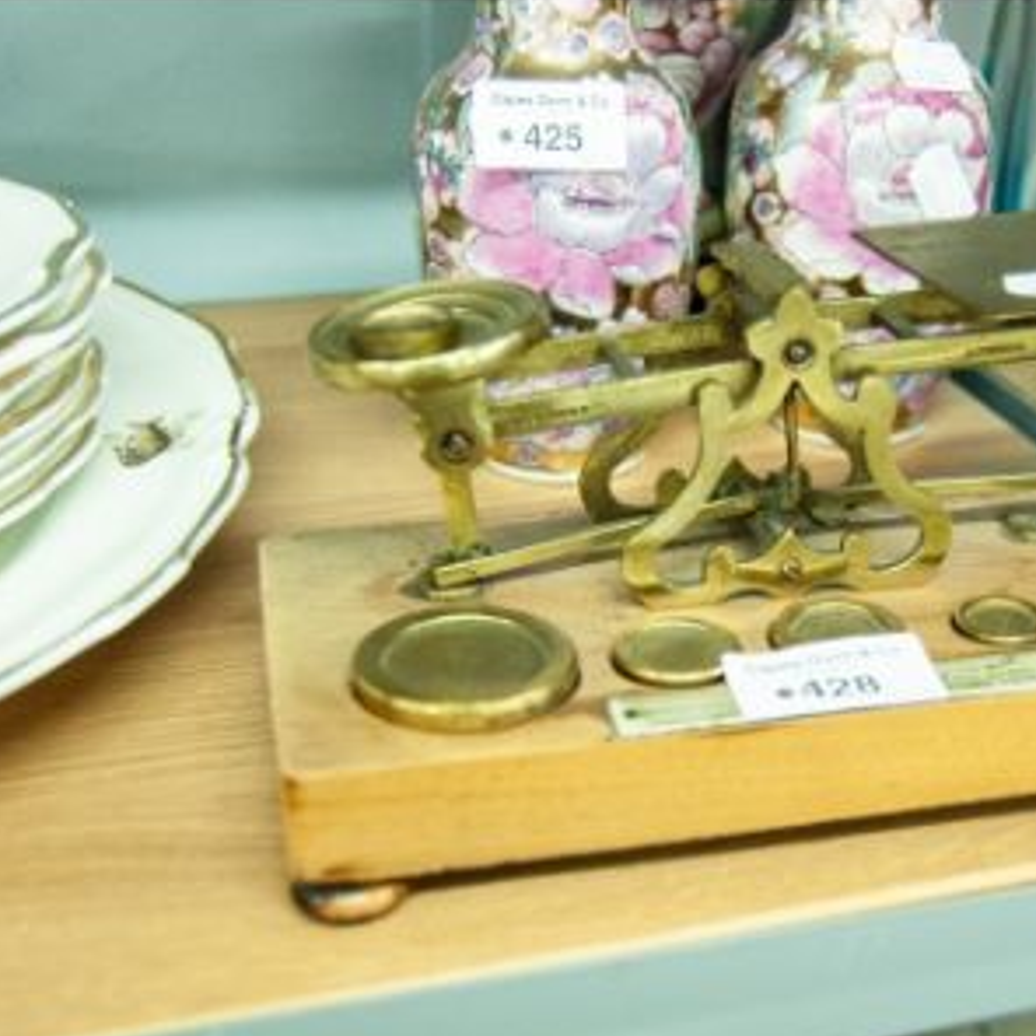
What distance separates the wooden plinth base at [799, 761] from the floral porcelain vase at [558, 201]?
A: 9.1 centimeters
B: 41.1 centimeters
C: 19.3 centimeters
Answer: C
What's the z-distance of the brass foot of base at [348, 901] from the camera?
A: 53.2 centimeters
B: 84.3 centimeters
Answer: A
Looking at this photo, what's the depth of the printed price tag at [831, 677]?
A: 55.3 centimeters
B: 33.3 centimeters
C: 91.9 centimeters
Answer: A
